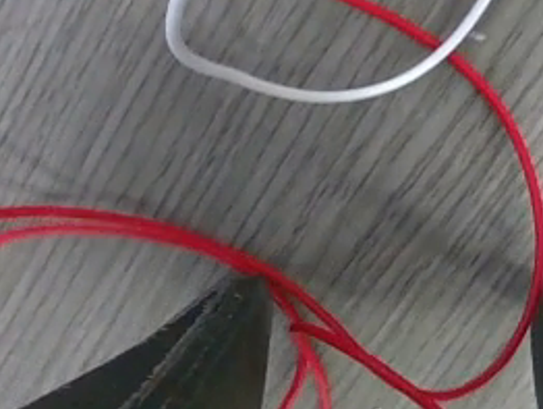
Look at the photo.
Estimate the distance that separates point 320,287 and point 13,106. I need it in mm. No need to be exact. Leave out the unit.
63
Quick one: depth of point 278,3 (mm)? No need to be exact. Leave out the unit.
138
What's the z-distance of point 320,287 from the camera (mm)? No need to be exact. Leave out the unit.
154
